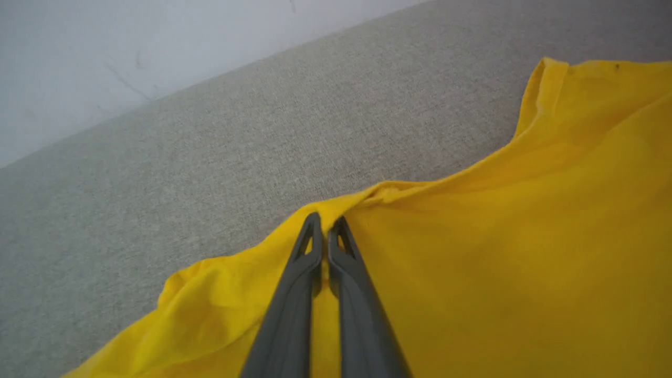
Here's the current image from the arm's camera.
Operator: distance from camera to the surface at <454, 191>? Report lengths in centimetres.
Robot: roughly 13.4 centimetres
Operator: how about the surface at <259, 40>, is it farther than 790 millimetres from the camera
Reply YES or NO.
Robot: NO
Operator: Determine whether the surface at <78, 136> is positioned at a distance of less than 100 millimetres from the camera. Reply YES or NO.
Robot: NO
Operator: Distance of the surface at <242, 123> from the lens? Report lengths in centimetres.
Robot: roughly 21.1 centimetres
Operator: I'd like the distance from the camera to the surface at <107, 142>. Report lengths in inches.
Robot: roughly 9.3 inches
